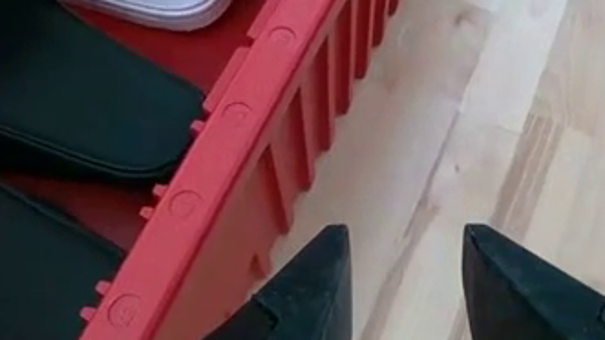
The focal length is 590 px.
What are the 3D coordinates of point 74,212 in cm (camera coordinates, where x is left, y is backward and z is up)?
(13.9, -37.5, -2.6)

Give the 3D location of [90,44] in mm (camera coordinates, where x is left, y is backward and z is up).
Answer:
(126, -362, 75)

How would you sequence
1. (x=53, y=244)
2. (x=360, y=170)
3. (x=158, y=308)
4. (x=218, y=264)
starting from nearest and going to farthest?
(x=158, y=308) → (x=218, y=264) → (x=53, y=244) → (x=360, y=170)

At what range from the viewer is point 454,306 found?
0.36m

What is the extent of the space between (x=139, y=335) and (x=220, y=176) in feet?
0.16

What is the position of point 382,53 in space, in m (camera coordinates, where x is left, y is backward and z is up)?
(-0.061, -0.438, 0.087)

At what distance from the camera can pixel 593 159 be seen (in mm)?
395

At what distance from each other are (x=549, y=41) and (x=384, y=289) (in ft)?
0.77

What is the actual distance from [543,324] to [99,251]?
11.73 inches

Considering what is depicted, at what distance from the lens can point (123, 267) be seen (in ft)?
0.54

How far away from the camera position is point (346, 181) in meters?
0.40

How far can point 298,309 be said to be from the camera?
7.3cm

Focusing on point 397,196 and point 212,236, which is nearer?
point 212,236

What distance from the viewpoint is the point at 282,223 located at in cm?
35.4

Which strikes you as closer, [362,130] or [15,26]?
[15,26]

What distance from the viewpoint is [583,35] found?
0.44m

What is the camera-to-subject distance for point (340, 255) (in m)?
0.09

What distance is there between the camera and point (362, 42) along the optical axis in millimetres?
360

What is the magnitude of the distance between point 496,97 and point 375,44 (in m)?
0.10

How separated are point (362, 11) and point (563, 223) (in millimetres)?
194

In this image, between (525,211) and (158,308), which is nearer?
(158,308)

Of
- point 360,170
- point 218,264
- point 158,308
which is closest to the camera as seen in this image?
point 158,308

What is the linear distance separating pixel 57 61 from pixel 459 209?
0.863 feet
